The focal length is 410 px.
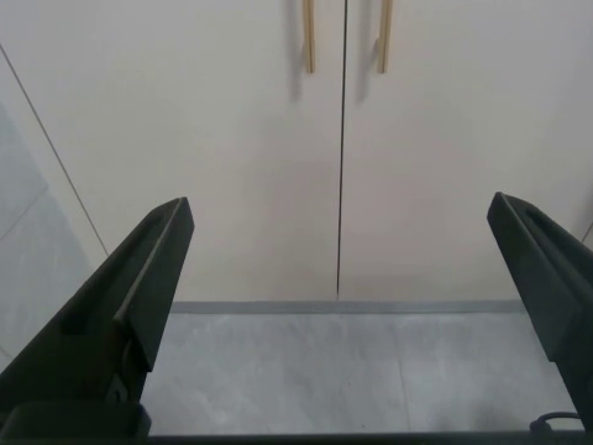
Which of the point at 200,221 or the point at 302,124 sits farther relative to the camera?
the point at 200,221

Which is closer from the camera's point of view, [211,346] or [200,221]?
[200,221]

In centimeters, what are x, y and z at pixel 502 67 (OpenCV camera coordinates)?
(23.5, -17.8, 44.8)

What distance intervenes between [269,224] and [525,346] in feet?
1.88

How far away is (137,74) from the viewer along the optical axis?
0.47 metres

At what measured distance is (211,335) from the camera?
83.5cm

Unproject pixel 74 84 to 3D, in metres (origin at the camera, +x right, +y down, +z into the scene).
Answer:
(-0.263, -0.163, 0.481)

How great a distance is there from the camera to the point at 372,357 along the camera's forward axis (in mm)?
790

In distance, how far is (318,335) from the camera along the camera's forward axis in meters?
0.83

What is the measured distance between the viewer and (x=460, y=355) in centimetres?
78.2

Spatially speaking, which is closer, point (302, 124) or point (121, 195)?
point (302, 124)

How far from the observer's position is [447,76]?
1.501 feet

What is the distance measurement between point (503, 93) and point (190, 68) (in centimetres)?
36.9

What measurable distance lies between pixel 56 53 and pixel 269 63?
24.0 centimetres

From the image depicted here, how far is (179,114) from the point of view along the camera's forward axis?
50.2cm

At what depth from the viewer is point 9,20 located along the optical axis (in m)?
0.44

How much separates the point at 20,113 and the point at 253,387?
57.4cm
